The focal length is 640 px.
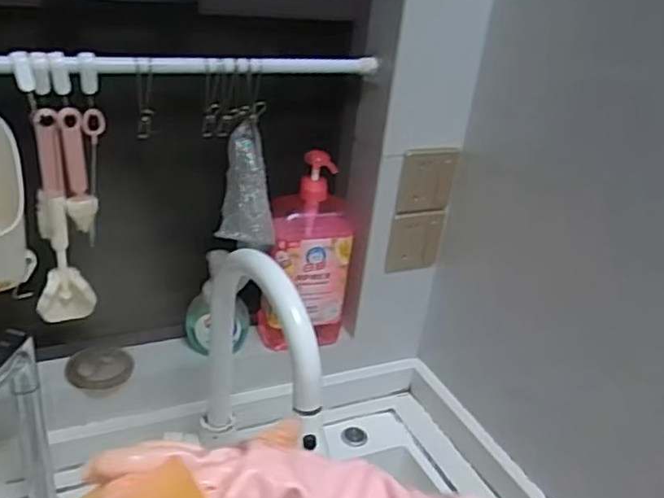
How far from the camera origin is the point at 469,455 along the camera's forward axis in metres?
0.917

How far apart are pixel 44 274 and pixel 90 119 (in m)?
0.195

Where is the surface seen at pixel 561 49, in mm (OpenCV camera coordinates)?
(322, -277, 927)

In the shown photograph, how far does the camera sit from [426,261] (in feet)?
3.160

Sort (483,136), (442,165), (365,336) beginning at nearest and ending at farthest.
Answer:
(442,165) < (483,136) < (365,336)

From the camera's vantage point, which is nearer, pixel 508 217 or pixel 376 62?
pixel 376 62

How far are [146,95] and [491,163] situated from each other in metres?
0.636

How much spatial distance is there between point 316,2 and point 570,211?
53.9 centimetres

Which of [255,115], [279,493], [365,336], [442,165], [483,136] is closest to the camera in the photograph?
[279,493]

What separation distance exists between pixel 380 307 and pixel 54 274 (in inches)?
29.70

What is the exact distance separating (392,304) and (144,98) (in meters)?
0.757

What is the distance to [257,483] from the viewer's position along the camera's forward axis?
1.153ft

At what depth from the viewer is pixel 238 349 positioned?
0.928 metres

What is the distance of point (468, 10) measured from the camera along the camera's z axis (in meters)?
0.937

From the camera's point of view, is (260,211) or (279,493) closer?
(279,493)

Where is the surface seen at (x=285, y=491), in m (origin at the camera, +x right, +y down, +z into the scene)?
(-0.026, 0.136, 0.351)

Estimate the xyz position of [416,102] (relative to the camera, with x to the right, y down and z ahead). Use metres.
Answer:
(0.135, -0.230, 1.048)

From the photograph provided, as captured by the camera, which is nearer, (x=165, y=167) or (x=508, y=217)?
(x=165, y=167)

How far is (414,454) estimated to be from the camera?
927mm

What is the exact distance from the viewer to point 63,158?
0.708 metres

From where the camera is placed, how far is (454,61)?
3.219 ft

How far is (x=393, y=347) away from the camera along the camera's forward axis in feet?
4.461

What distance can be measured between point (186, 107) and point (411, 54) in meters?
0.401
